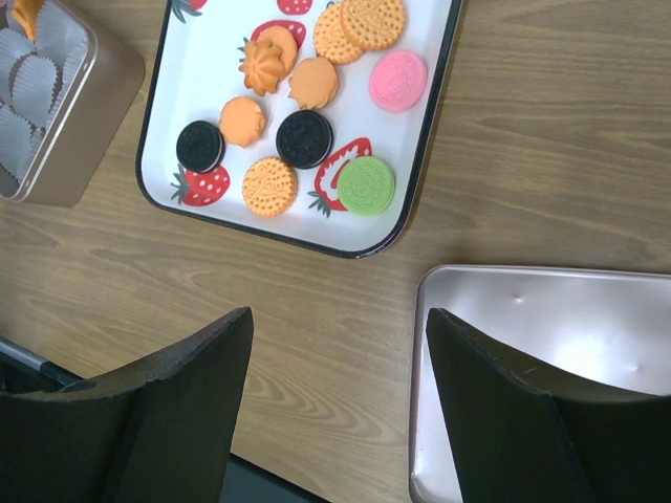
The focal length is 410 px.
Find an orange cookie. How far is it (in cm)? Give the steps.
Location: (271, 182)
Edge pixels: (252, 211), (286, 165)
Size in pixels = √((286 − 252)² + (211 − 165)²) = 57 px
Actual size ≈ 4.7 cm
Distance = focal length × actual size / size in pixels = 410 × 4.7 / 57 = 33.8 cm
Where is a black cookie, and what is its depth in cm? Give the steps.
Location: (304, 133)
Edge pixels: (284, 160), (325, 119)
Size in pixels = √((325 − 284)² + (160 − 119)²) = 58 px
Actual size ≈ 4.6 cm
Distance = focal length × actual size / size in pixels = 410 × 4.6 / 58 = 32.5 cm
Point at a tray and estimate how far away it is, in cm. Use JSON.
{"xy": [196, 75], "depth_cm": 37.7}
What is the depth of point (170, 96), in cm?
38.3
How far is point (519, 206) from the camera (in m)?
0.282
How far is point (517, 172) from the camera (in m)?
0.282
